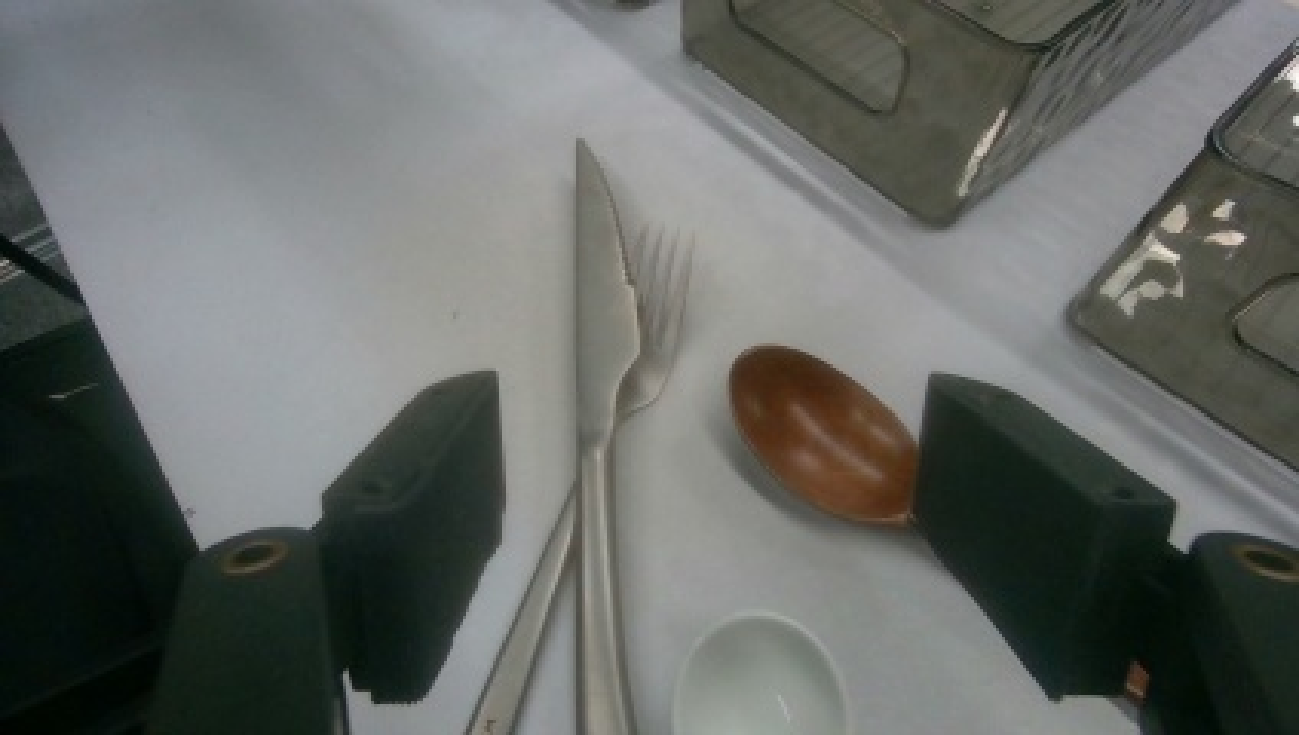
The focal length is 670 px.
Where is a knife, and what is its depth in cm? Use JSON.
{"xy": [608, 295], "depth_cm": 21.9}
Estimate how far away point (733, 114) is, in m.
0.285
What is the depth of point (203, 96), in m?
0.299
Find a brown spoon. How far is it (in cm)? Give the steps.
Position in the image: (828, 436)
Edge pixels: (790, 491), (855, 383)
Apparent span = sqrt((855 - 790)^2 + (491 - 383)^2) = 126 px
Physical span: about 3.8 cm
Distance = focal length * physical span / apparent span = 670 * 3.8 / 126 = 20.2 cm
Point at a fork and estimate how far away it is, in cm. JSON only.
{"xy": [657, 264], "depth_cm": 24.7}
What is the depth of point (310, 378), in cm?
22.6
